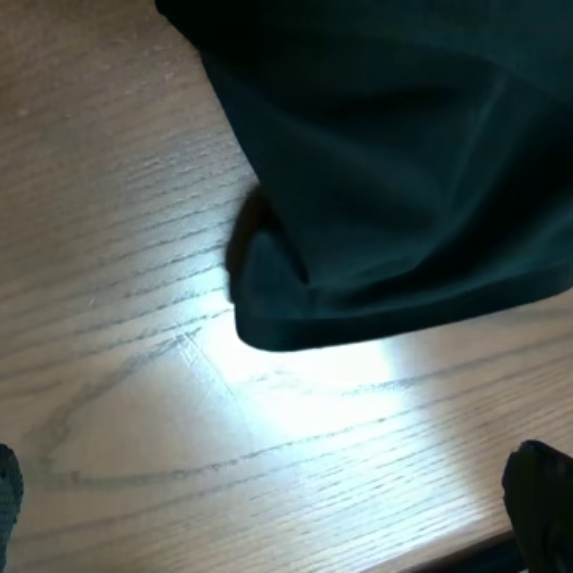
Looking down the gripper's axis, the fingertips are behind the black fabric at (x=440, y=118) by 11.2 centimeters.
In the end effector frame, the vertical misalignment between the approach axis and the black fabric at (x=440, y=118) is 4.7 centimeters up.
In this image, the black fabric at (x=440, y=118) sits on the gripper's right.
